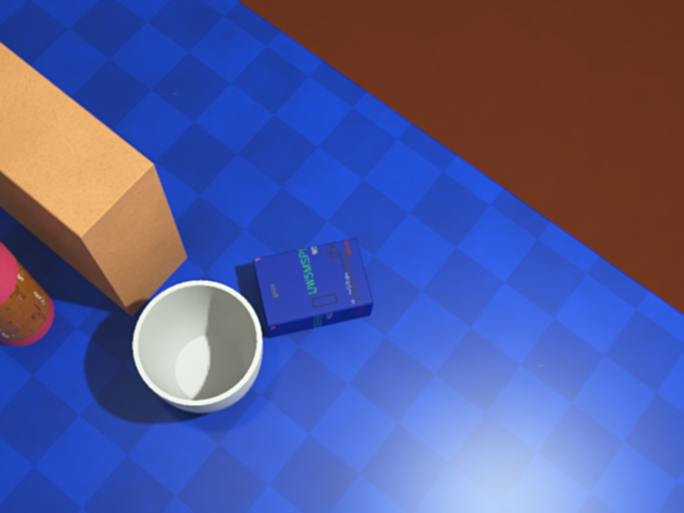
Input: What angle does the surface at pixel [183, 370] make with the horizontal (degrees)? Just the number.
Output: 0
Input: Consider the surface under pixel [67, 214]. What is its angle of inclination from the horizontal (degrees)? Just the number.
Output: 0
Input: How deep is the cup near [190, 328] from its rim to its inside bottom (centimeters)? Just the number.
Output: 8.0
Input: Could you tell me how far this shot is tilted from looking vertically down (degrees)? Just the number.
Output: 20
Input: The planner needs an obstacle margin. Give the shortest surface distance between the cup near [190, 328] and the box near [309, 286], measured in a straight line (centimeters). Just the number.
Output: 1.1
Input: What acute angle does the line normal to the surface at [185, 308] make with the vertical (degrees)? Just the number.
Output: 82
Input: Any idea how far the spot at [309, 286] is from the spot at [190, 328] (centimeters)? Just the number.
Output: 9.1
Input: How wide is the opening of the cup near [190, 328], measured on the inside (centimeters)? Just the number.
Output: 7.7
